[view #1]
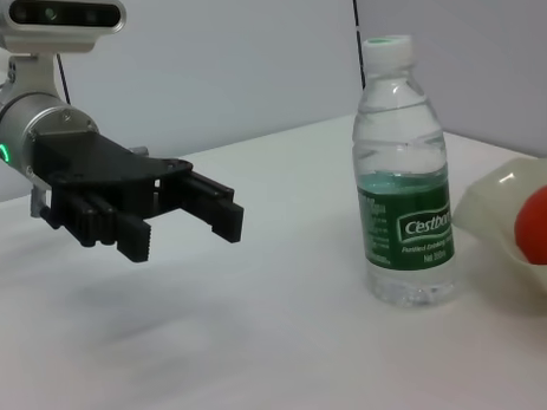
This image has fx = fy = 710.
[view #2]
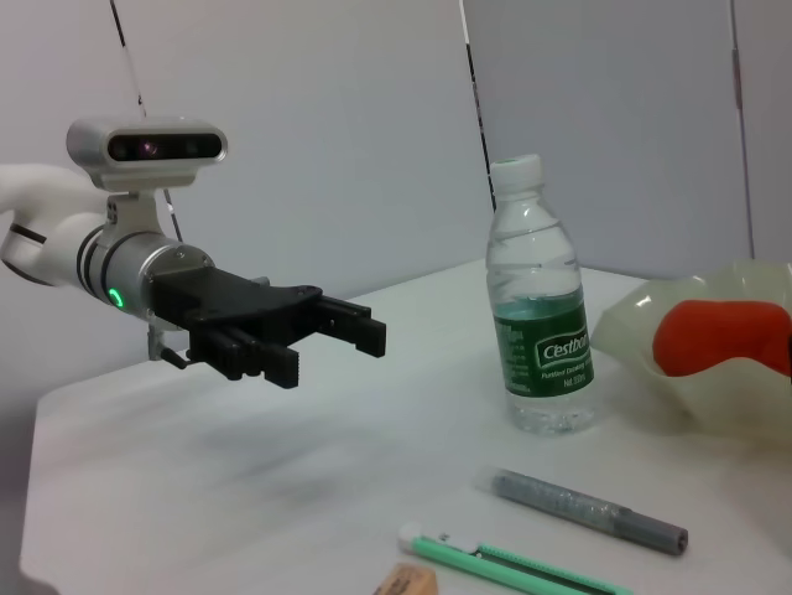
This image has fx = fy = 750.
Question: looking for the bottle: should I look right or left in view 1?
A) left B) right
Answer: B

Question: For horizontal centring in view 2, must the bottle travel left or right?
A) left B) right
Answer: A

